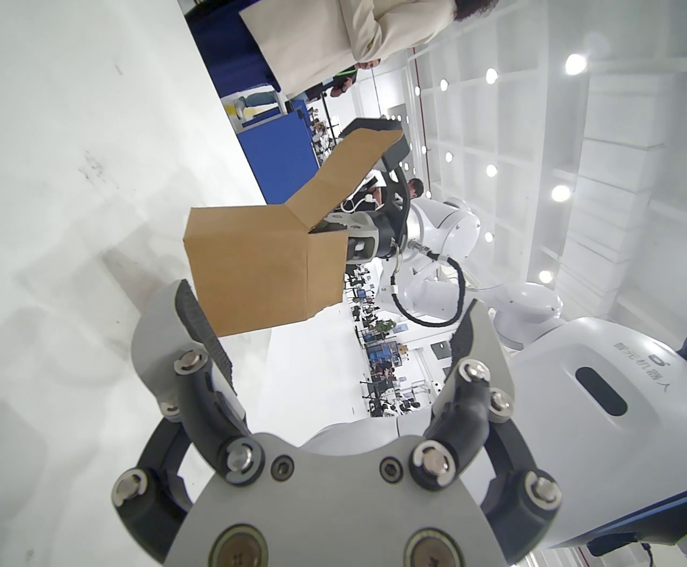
Let me know the depth of the point at <373, 109>. Use centimetres. -> 589.6
What's the depth of the point at <328, 27> in this frame? Use centimetres. -> 69.5
From this vantage point, how far off is the point at <288, 556>? Use centimetres. -> 4.5
Depth estimate for the point at <196, 90>, please. Use centimetres. -> 38.7
Need depth of the point at <305, 66> from the camera. Use centimetres. -> 77.8
